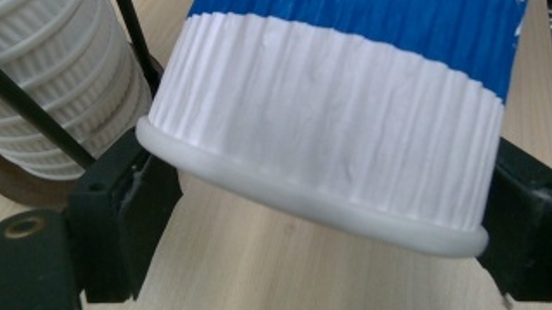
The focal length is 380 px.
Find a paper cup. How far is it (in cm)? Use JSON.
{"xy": [327, 108], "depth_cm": 5.7}
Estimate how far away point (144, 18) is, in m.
0.26
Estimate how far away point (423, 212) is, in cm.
5.9
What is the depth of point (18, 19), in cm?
10.9
